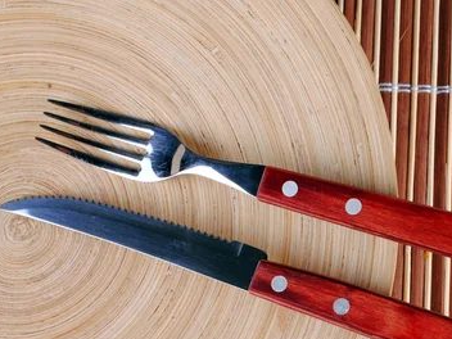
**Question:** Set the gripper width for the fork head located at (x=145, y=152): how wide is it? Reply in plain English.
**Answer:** To fit around the fork head located at (x=145, y=152), the fingers should spread 2.3 cm.

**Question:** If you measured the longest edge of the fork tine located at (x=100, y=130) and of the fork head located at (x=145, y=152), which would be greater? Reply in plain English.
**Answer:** Judging true size, the larger of the fork tine located at (x=100, y=130) and the fork head located at (x=145, y=152) is the fork head.

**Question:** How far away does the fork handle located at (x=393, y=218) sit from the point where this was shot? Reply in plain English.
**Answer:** The range from the camera to the fork handle located at (x=393, y=218) is 46.4 cm.

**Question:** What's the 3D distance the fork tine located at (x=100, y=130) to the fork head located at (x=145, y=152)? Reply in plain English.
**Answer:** From the fork tine located at (x=100, y=130) to the fork head located at (x=145, y=152) it is 2.2 cm.

